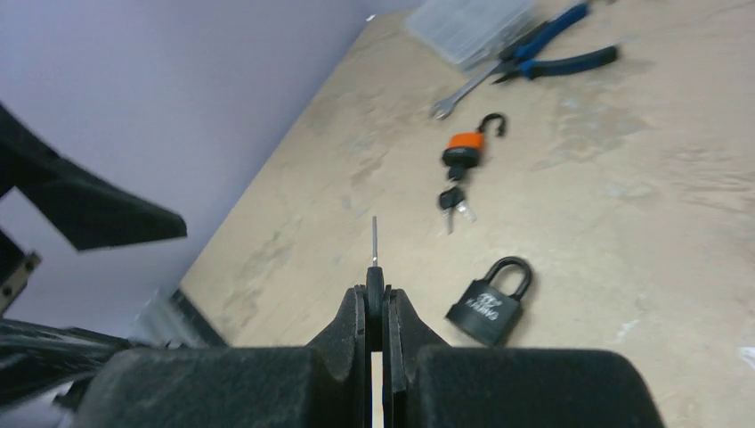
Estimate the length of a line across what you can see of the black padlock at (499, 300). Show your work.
Real span ≈ 5.1 cm
Opposite edges: (474, 280), (519, 317)
Span in pixels = √((519 - 474)² + (317 - 280)²) = 58 px
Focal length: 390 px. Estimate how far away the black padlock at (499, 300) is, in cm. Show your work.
Distance from the camera = focal length × real span / span in pixels = 390 × 5.1 / 58 = 34.3 cm
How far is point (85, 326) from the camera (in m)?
0.661
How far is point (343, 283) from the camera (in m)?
0.489
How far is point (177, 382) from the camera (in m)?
0.033
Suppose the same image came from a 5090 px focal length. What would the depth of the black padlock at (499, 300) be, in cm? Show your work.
Distance from the camera = focal length × real span / span in pixels = 5090 × 5.1 / 58 = 447.6 cm
